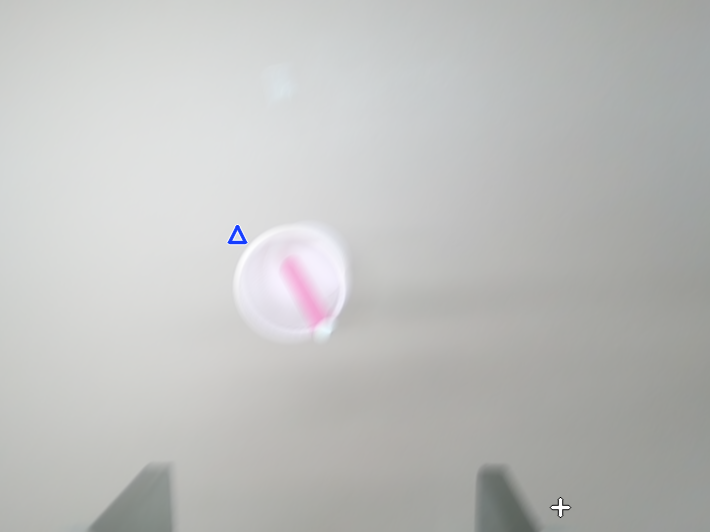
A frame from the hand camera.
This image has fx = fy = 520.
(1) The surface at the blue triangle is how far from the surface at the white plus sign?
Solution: 44.8 centimeters.
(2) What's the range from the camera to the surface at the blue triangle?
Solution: 50.6 centimeters.
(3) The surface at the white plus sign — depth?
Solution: 54.7 centimeters.
